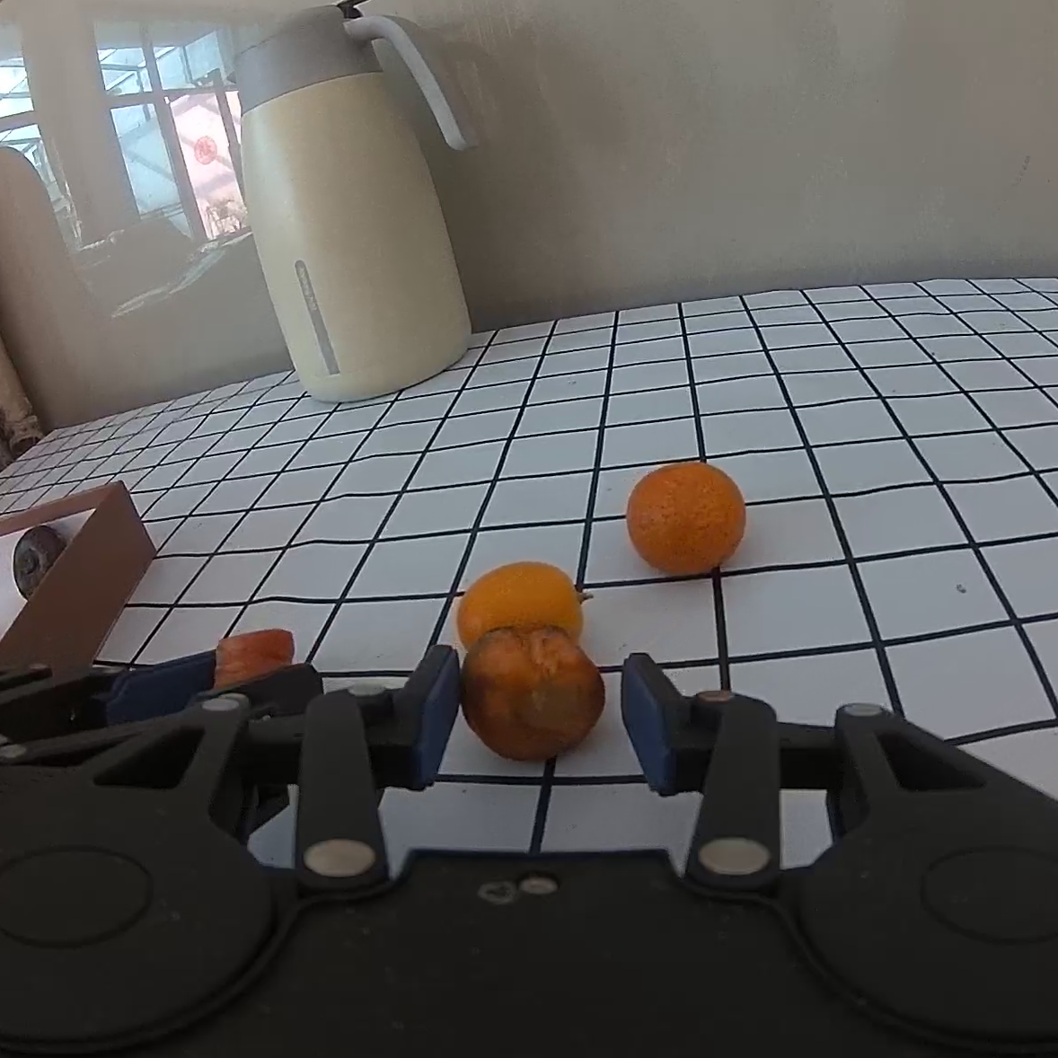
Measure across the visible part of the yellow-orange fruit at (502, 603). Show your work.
Real span: about 3.6 cm
Edges: (457, 606), (581, 598)
Span in the image = sqrt((581 - 457)^2 + (606 - 598)^2) = 124 px
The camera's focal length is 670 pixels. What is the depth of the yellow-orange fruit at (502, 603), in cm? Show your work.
Depth = focal length * real span / span in the image = 670 * 3.6 / 124 = 19.5 cm
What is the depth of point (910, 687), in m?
0.16
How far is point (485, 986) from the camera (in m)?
0.04
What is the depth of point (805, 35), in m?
0.37
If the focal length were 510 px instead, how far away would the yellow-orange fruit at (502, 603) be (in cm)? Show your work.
Depth = focal length * real span / span in the image = 510 * 3.6 / 124 = 14.8 cm
